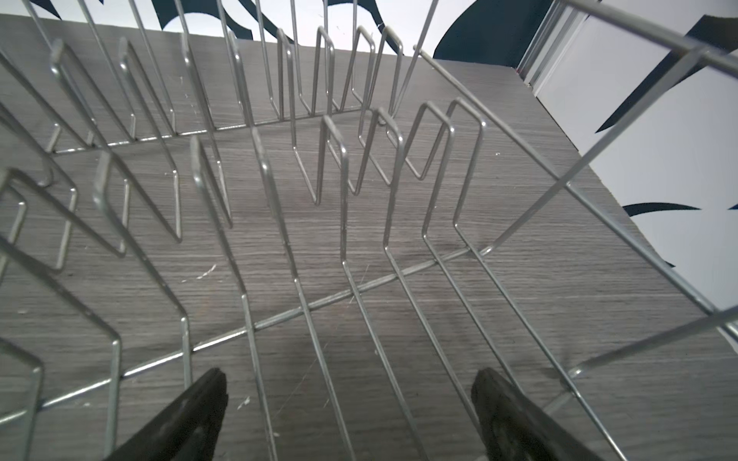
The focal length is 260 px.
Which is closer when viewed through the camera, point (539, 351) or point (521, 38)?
point (539, 351)

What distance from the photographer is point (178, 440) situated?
2.62 inches

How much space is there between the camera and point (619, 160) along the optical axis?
29.1 cm

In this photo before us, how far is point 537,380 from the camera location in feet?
0.454

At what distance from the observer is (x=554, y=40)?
356mm

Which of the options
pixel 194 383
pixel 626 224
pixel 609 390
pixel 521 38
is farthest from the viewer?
pixel 521 38

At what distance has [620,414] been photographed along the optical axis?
0.436ft

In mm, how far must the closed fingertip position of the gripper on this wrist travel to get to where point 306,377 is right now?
44

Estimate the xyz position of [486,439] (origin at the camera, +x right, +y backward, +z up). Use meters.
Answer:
(0.044, -0.085, -0.063)

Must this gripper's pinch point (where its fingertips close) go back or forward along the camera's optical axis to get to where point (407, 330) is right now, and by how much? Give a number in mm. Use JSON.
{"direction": "forward", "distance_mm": 52}

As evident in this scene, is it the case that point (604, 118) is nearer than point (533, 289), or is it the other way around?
point (533, 289)

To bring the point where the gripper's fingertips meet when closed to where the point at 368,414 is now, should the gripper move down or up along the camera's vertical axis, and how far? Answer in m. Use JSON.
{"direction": "down", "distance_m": 0.030}

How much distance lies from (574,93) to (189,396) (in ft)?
1.609

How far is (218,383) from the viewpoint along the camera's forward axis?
8.6cm

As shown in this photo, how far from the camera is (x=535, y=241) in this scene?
0.633 ft

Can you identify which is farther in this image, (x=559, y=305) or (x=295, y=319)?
(x=559, y=305)

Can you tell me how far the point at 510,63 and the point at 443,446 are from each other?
0.490m

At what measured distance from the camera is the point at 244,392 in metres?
0.123

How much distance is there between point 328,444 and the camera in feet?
0.378

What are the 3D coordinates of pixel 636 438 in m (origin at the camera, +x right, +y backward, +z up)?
(0.141, -0.128, -0.095)

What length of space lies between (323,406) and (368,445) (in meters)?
0.025

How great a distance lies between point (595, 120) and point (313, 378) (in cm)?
42.2

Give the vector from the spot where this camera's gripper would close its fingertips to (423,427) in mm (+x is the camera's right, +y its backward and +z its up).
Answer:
(35, -28, -36)

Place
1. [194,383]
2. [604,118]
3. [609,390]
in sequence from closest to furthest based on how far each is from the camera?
[194,383], [609,390], [604,118]

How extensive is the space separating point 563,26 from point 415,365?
17.98 inches

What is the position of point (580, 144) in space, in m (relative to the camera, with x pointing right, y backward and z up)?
(0.298, -0.336, 0.108)

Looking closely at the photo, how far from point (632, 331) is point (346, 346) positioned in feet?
0.586
